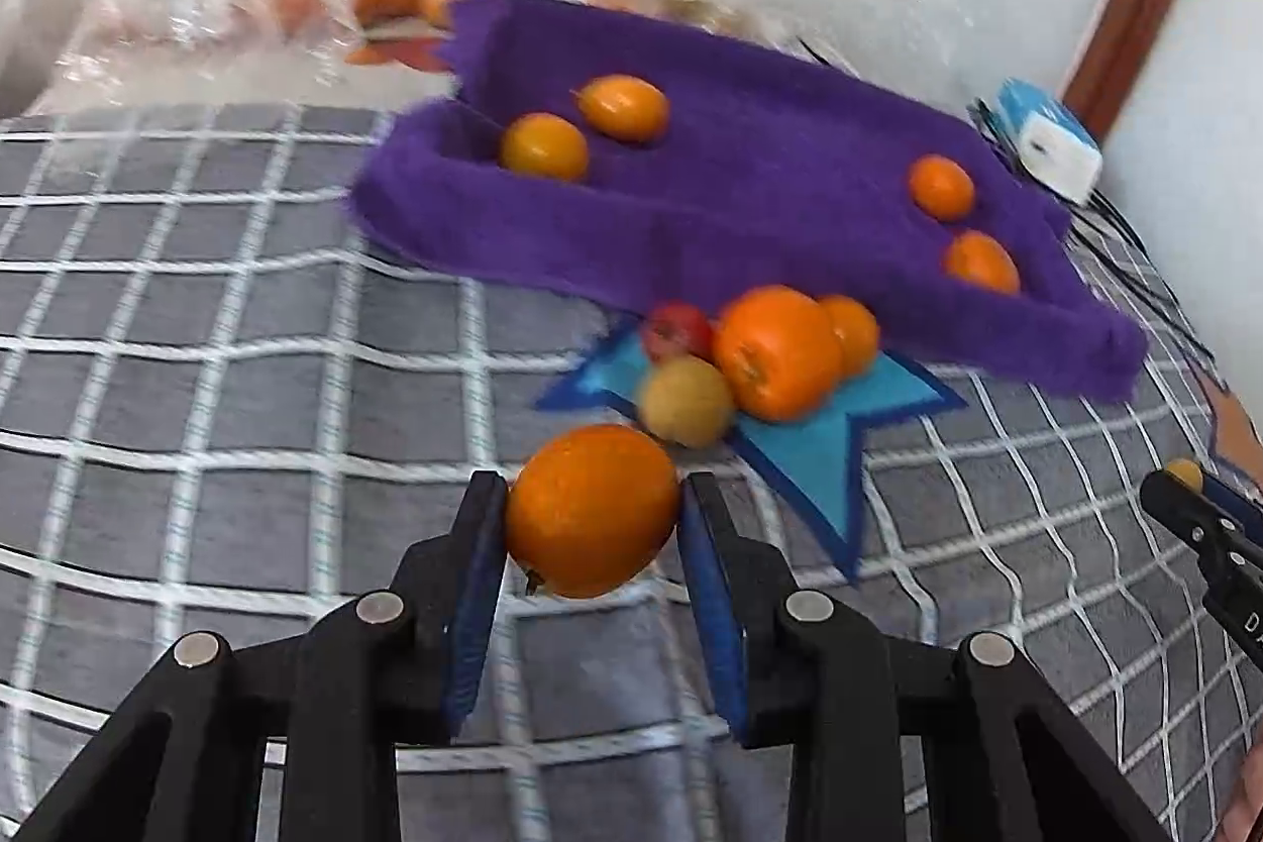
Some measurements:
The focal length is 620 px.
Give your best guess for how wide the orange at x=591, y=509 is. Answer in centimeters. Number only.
3.3
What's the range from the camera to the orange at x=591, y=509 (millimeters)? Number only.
100
